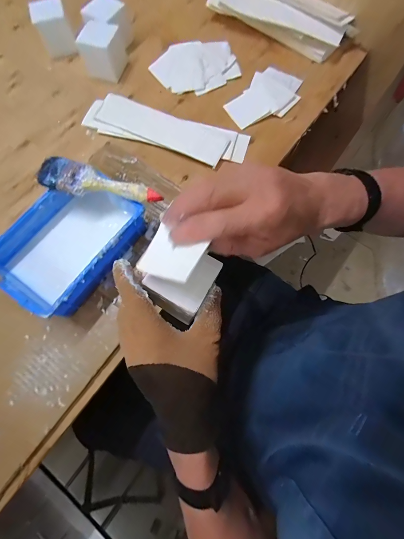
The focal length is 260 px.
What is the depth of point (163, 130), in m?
0.477
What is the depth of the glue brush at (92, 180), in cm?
36.6
